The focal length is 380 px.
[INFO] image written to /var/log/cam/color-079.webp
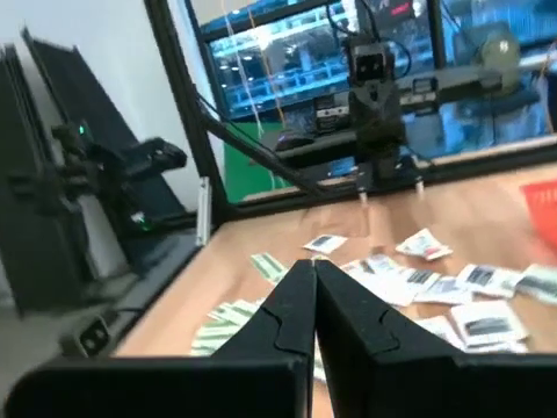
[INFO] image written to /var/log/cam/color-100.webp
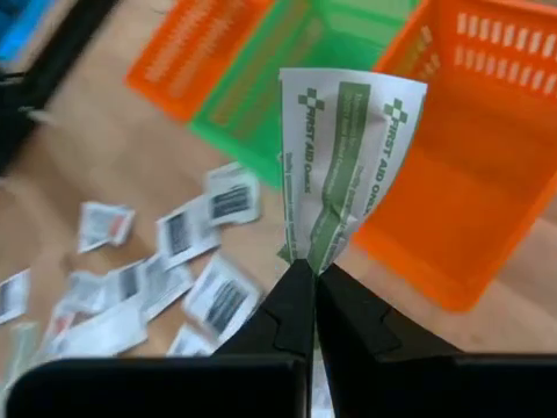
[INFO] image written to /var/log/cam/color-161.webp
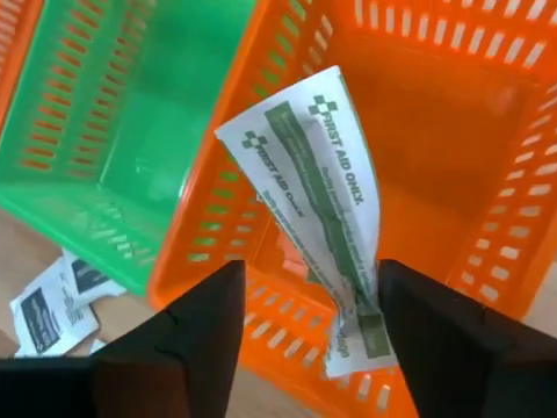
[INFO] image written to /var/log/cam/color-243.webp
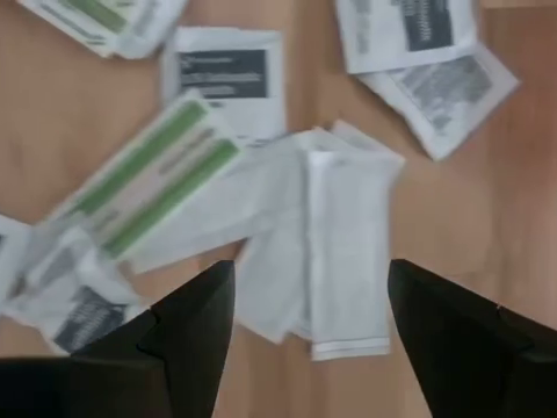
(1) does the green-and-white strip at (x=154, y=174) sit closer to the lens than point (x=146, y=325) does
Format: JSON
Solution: {"result": false}
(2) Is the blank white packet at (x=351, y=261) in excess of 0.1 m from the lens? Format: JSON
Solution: {"result": true}
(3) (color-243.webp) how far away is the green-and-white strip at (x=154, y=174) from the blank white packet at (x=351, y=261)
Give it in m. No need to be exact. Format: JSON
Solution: {"result_m": 0.1}
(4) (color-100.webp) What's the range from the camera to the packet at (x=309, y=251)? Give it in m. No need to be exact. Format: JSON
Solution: {"result_m": 0.1}
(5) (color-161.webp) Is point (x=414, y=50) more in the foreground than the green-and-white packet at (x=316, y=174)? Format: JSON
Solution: {"result": false}
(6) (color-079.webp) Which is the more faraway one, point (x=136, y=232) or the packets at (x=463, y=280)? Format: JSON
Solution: {"result": "point (x=136, y=232)"}
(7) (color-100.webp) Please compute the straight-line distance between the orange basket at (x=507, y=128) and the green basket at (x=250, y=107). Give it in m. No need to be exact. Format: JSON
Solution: {"result_m": 0.2}
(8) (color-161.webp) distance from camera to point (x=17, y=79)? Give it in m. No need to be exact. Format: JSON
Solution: {"result_m": 0.2}
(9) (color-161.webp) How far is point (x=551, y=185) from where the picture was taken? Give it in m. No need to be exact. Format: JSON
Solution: {"result_m": 0.1}
